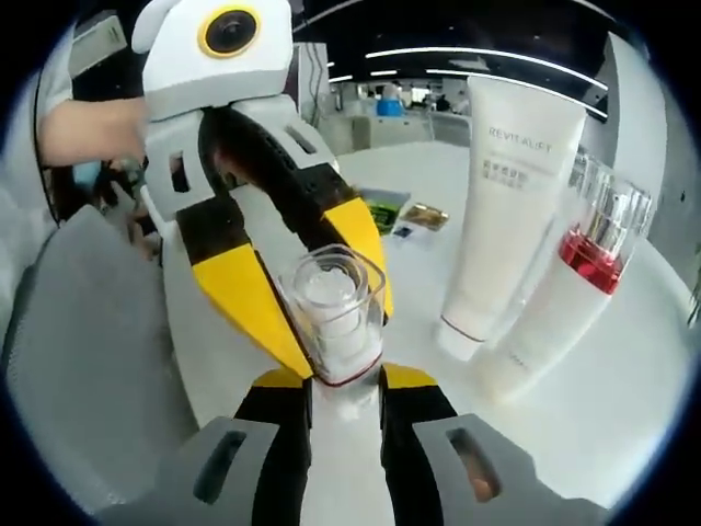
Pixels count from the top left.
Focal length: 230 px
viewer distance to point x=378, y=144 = 107.2in.
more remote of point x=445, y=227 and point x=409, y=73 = Point x=409, y=73.
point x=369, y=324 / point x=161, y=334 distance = 10.0in.
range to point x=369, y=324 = 2.7in.
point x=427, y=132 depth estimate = 82.4in.
